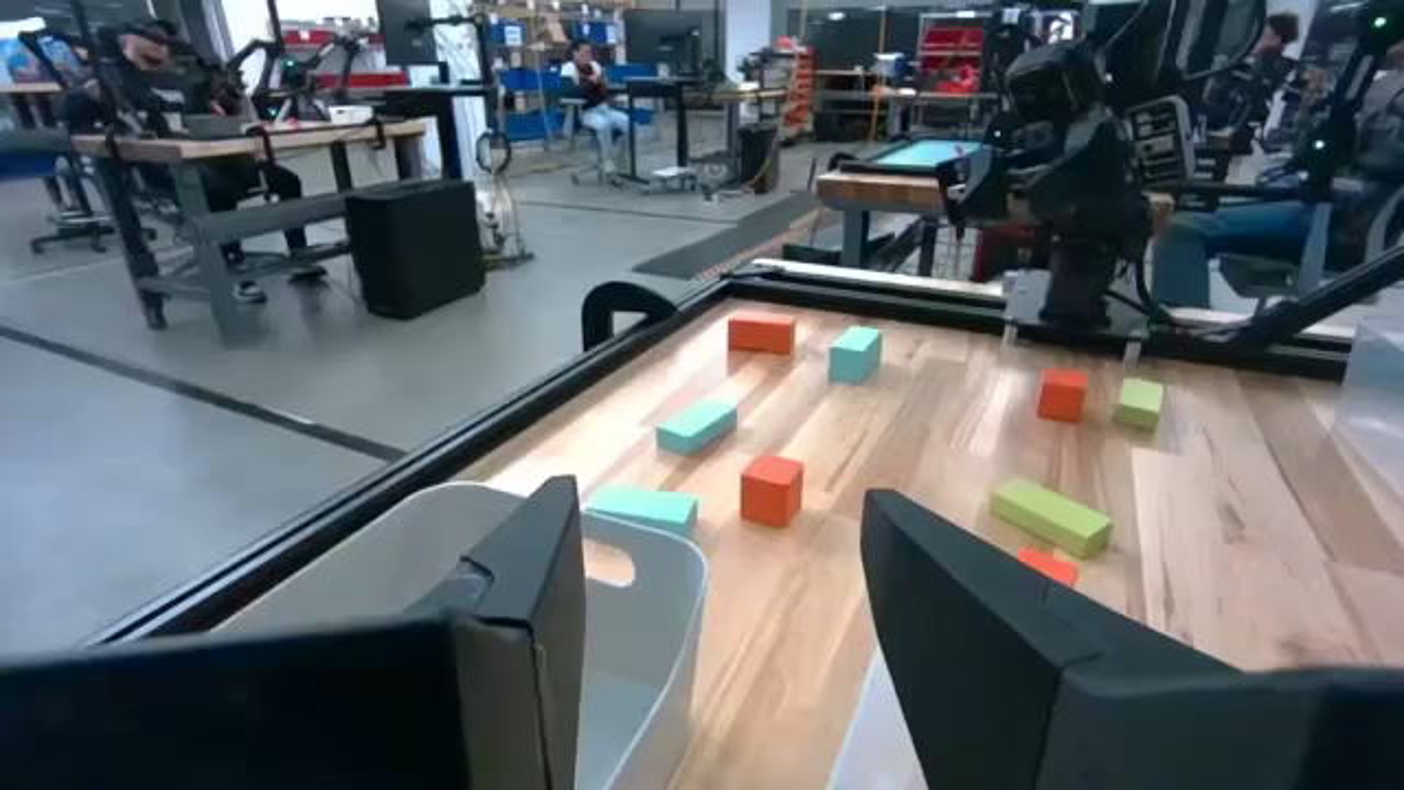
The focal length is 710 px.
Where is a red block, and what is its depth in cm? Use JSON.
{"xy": [773, 479], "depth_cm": 41.4}
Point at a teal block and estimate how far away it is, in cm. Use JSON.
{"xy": [705, 420], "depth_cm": 51.1}
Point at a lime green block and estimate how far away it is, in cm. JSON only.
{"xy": [1036, 508], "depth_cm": 41.1}
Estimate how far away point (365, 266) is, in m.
3.234
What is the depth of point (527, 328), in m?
3.141
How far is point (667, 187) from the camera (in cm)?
533.4
